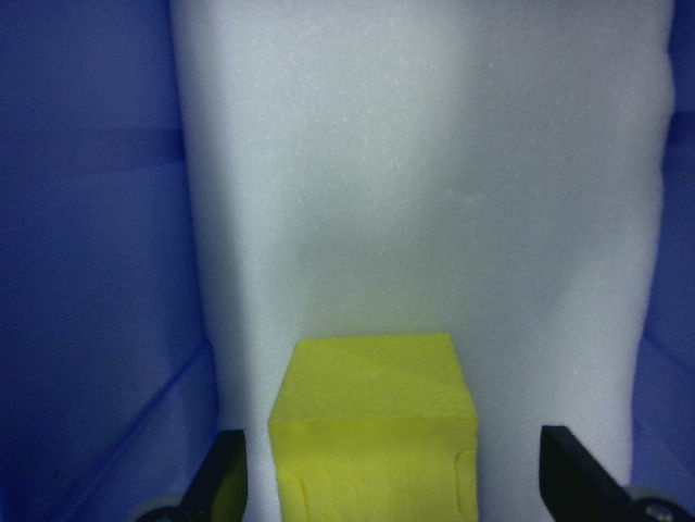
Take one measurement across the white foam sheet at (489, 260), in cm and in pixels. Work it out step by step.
Physical size ~ 16.7 cm
Endpoints: (199, 260), (653, 260)
Size in the image = 653 - 199 = 454 px
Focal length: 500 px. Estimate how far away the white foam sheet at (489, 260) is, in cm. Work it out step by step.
Distance = focal length * physical size / size in the image = 500 * 16.7 / 454 = 18.4 cm
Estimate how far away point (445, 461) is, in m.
0.147
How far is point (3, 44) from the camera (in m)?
0.106
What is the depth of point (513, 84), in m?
0.169
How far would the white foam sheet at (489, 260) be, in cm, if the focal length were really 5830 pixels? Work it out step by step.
Distance = focal length * physical size / size in the image = 5830 * 16.7 / 454 = 214.5 cm
